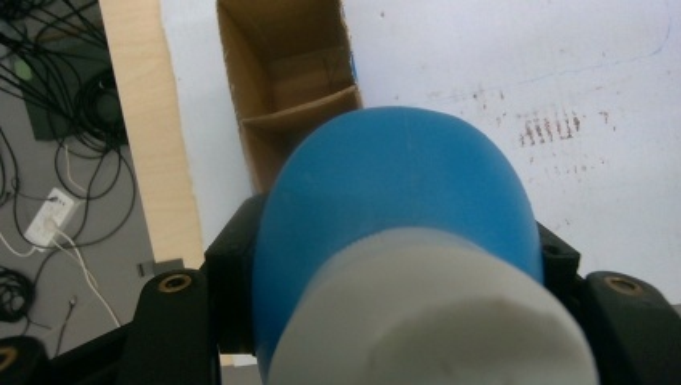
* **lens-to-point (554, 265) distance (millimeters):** 88
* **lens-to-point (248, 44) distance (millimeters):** 351
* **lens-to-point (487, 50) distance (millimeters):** 422
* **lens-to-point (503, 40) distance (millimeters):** 420
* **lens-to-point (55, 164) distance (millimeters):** 1196
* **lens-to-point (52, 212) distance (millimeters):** 1206
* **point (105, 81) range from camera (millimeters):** 1155
